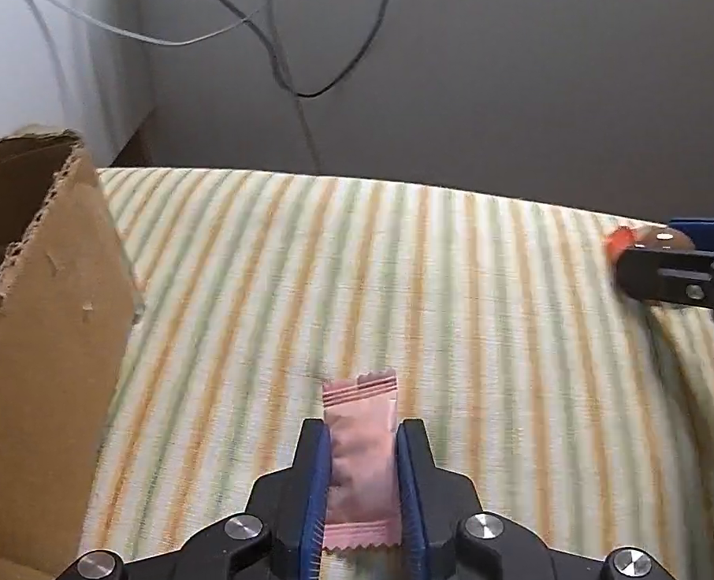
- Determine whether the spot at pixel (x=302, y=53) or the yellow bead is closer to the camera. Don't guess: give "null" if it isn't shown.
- null
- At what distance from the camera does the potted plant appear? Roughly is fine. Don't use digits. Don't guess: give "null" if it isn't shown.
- null
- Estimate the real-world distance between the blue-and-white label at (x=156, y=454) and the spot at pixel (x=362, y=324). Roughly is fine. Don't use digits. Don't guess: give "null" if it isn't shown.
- null
